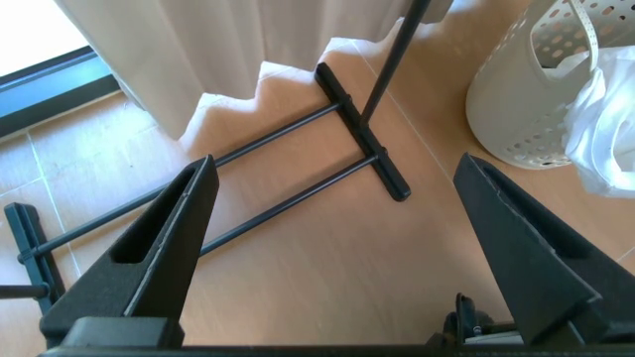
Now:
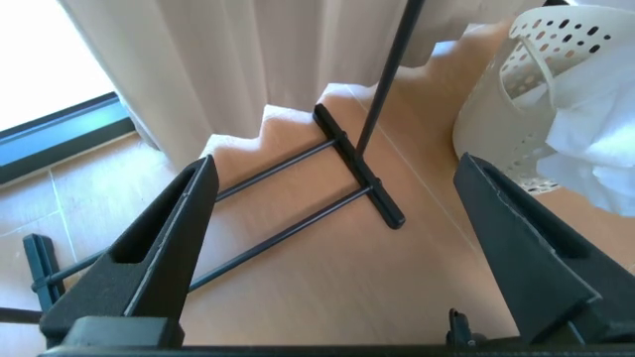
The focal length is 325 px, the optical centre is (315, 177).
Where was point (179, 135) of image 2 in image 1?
[166, 97]
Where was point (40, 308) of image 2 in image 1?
[29, 282]
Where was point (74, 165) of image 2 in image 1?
[55, 127]
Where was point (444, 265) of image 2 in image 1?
[448, 240]
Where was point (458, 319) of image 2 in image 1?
[465, 304]
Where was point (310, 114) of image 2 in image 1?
[311, 73]
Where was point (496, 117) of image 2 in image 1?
[520, 84]
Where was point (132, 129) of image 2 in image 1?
[117, 88]
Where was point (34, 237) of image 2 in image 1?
[16, 206]
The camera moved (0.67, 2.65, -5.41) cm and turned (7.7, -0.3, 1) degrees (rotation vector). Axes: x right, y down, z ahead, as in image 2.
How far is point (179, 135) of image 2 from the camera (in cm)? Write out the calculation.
In image 1: (166, 97)
Lens distortion: small
Corrected for the turn = (166, 97) rotated by (-7.7, 0.3, -1) degrees = (170, 145)
Parallax in y = 145 - 135 = 10 px
Pixels from centre = 145 - 177 = -32 px
Depth = (focal length * move down - pixels from centre * move ahead) / parallax = (325 * 2.65 - (-32) * (-5.41)) / 10 = (861.25 - 173.12) / 10 = 688.13 / 10 = 68.8 cm
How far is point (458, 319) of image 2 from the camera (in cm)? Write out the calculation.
In image 1: (465, 304)
Lens distortion: small
Corrected for the turn = (465, 304) rotated by (-7.7, 0.3, -1) degrees = (480, 355)
Parallax in y = 355 - 319 = 36 px
Pixels from centre = 355 - 177 = 178 px
Depth = (focal length * move down - pixels from centre * move ahead) / parallax = (325 * 2.65 - 178 * (-5.41)) / 36 = (861.25 - (-962.98)) / 36 = 1824.23 / 36 = 50.7 cm
